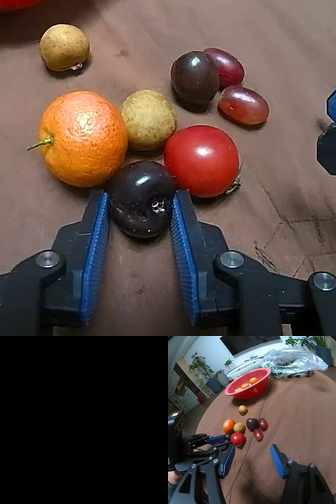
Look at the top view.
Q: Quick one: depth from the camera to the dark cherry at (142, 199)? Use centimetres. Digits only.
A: 11.3
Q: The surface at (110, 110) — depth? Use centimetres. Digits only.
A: 11.6
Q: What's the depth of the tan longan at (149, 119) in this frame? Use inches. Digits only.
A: 5.1
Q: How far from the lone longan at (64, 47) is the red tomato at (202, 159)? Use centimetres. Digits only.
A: 9.2
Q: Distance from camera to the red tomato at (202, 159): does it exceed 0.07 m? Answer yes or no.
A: Yes.
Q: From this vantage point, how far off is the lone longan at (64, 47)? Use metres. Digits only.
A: 0.145
